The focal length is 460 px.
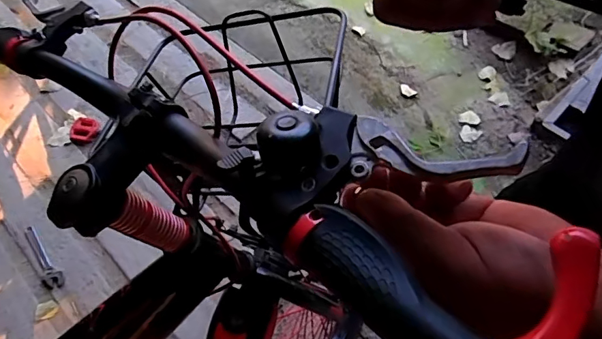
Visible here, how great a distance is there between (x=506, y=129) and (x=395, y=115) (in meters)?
0.32

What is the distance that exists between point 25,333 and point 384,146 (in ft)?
3.54

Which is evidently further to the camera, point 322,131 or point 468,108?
point 468,108

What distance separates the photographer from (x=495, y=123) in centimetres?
141.7

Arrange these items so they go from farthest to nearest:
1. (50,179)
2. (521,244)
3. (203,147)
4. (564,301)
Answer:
(50,179), (203,147), (521,244), (564,301)

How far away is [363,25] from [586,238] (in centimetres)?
150.2

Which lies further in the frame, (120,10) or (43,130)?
(120,10)

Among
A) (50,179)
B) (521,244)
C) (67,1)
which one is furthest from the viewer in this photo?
(67,1)

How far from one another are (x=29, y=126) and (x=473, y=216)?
137.3 centimetres

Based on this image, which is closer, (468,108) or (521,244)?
(521,244)

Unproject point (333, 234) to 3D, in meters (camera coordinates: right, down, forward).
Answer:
(0.015, 0.031, 0.220)

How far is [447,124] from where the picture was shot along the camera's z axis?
1453mm

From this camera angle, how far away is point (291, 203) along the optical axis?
0.24 meters

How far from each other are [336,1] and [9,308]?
139.2cm

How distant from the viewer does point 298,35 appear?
1580 mm

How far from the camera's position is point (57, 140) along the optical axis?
4.229 feet

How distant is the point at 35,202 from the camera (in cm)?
116.9

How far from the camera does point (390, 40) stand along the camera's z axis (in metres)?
1.55

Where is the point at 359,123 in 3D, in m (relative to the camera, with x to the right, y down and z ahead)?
(0.032, -0.026, 0.254)

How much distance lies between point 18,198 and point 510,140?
55.17 inches

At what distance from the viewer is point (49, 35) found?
381 mm

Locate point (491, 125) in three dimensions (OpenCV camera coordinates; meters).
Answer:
(0.574, -0.137, 1.420)

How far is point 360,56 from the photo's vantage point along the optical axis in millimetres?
1533
